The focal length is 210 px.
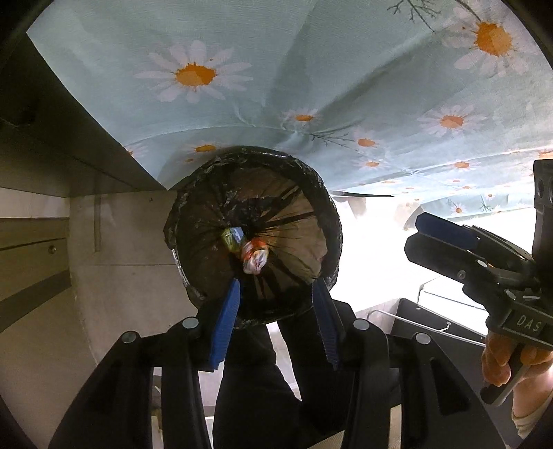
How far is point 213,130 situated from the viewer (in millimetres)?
181

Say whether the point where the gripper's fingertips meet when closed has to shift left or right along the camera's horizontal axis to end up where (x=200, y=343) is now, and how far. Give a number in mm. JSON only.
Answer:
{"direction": "left", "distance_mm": 29}

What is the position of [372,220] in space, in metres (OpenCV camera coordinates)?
(0.493, -0.055, 1.034)

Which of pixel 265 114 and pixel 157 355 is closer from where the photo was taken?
pixel 157 355

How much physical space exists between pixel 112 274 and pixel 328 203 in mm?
805

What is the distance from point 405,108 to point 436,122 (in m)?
0.035

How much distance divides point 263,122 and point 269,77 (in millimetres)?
75

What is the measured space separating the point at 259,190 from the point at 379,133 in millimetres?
228

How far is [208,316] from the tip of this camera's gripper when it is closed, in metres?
0.055

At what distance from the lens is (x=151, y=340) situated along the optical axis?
67 millimetres

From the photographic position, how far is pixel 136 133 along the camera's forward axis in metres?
0.138

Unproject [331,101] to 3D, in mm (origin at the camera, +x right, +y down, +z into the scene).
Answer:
(39, -94, 130)

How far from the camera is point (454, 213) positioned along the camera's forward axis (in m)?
0.505

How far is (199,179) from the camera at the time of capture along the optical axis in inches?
9.43

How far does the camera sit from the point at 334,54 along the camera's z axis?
0.250 feet

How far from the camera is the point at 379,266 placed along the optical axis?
1.068 metres

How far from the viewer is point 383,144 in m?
0.190

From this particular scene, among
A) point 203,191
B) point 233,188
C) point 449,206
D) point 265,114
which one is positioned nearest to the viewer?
point 265,114

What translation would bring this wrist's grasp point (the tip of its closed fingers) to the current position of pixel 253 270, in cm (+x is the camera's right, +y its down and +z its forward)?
(-4.0, 3.2, 22.0)

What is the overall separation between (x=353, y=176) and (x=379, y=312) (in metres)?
1.016

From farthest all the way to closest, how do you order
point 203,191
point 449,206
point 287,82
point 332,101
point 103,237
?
point 103,237 > point 449,206 > point 203,191 > point 332,101 > point 287,82

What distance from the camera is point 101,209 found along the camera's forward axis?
60.1 cm

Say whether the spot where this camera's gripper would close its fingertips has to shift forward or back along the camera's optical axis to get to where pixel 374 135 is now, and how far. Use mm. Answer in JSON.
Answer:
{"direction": "forward", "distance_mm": 42}

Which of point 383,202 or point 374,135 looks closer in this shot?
point 374,135

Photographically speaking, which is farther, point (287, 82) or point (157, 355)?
point (287, 82)

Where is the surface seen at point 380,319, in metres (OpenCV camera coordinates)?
(0.606, 0.523, 1.079)

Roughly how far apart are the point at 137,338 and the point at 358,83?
0.567ft
